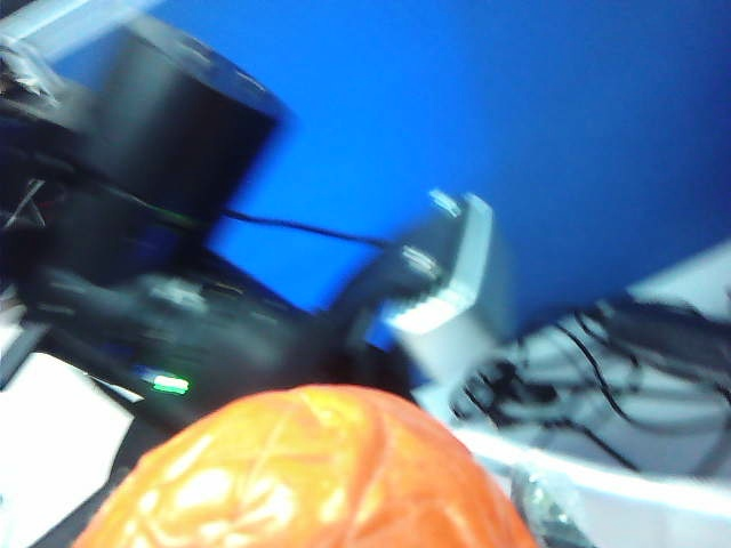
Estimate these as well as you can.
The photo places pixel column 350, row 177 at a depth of 41 cm.
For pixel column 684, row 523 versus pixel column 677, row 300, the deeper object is pixel column 677, row 300.
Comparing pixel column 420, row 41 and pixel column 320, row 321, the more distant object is pixel column 420, row 41.
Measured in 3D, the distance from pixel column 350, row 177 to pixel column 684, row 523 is 36 cm.
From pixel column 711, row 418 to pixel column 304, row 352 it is 40 cm.
